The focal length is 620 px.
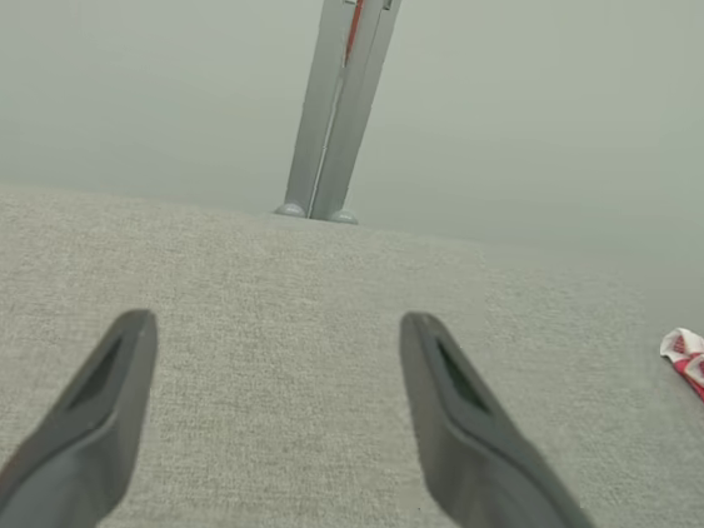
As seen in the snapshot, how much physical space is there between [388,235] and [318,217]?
0.334m

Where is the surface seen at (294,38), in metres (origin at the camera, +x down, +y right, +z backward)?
(-0.231, -0.060, -0.635)

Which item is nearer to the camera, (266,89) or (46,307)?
(46,307)

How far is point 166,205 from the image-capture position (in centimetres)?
37.8

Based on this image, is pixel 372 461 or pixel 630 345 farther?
pixel 630 345

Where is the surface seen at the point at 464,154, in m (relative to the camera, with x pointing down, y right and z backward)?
(-0.124, 0.125, -0.732)

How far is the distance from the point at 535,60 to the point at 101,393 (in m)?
0.693

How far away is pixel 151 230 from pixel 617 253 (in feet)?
2.202

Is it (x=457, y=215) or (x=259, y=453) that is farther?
(x=457, y=215)

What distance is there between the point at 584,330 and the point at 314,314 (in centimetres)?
15.5

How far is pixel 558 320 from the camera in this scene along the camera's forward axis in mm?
354

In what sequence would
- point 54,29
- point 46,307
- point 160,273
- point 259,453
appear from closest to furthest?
point 259,453
point 46,307
point 160,273
point 54,29

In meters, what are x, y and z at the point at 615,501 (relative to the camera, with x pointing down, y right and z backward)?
(0.090, 0.099, -0.241)

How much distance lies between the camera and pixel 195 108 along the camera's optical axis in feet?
2.136

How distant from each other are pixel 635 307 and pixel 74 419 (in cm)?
39.1

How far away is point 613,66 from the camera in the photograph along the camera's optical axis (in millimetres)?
709

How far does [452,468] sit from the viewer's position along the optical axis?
82 mm

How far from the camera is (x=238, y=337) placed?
10.48 inches

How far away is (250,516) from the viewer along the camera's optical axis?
19.1 centimetres

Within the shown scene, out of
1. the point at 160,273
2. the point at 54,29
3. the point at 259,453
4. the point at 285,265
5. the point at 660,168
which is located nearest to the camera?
the point at 259,453

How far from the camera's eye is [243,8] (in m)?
0.612

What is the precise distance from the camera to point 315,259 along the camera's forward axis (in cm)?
35.2

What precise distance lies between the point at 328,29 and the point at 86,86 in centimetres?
25.8
